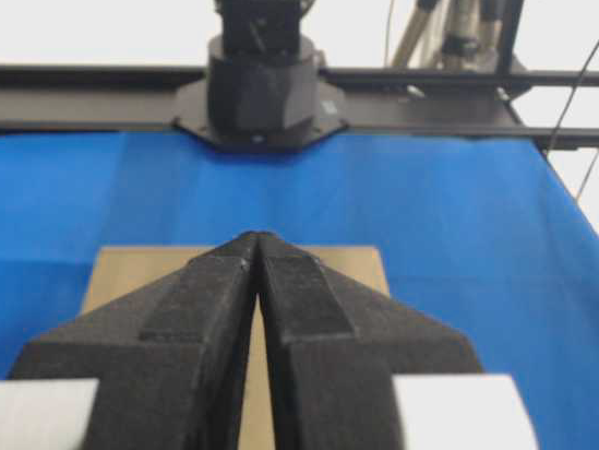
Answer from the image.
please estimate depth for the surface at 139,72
Around 98.7 cm

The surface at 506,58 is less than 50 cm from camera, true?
No

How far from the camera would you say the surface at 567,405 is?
Around 9.1 cm

